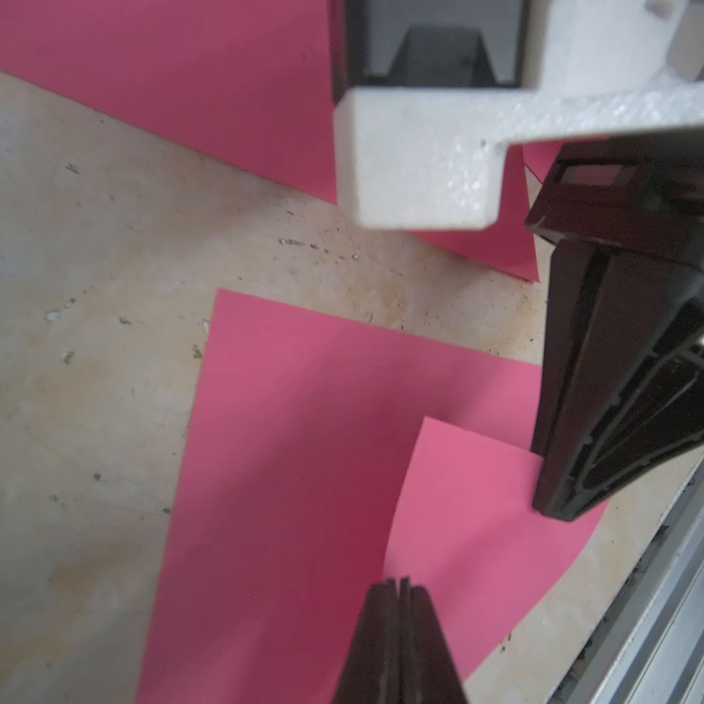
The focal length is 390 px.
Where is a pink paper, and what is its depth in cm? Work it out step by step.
Location: (471, 544)
Edge pixels: (400, 494), (542, 596)
Span in the image = √((542 - 400)² + (596 - 494)²) = 175 px
True span ≈ 5.7 cm
Depth = focal length × true span / span in the image = 390 × 5.7 / 175 = 12.7 cm
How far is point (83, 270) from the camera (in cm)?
13.4
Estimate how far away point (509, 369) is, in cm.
19.5
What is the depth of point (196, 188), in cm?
15.2
